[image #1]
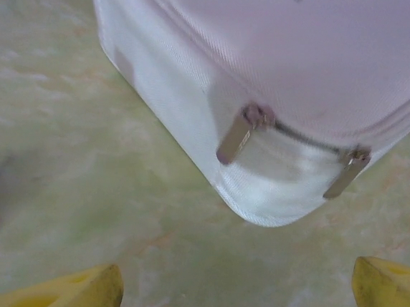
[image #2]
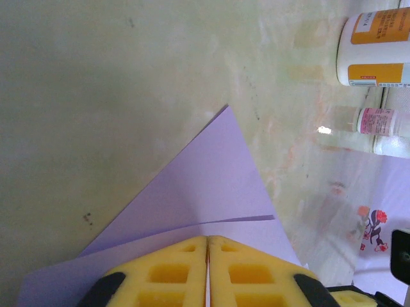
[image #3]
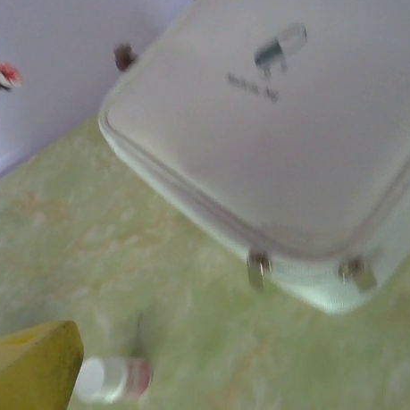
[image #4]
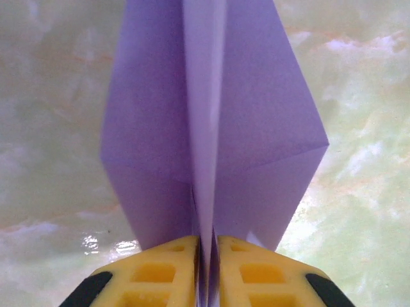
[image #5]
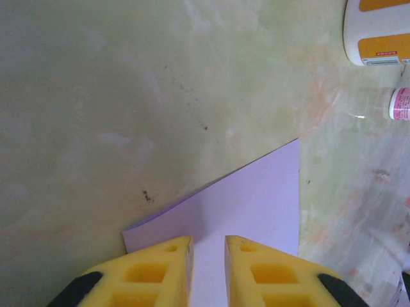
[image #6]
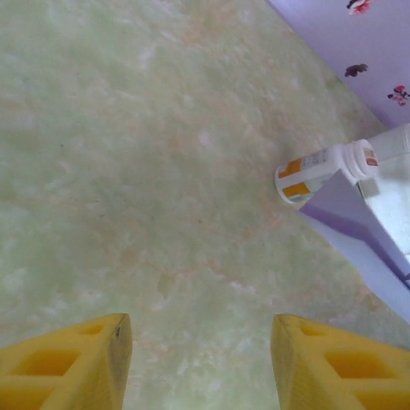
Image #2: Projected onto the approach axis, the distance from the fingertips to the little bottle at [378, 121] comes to 18.1 cm.
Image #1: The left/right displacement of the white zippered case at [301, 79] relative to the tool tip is 3.2 cm right.
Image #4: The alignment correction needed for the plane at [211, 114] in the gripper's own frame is 0.1 cm right and 3.5 cm up.
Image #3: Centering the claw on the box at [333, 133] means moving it 4.6 cm right and 2.4 cm up.
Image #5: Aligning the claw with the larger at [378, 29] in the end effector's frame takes 8.5 cm right and 6.6 cm up.
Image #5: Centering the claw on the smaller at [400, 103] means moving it 16.8 cm right and 0.4 cm up.
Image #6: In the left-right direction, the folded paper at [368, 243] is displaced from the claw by 12.9 cm right.
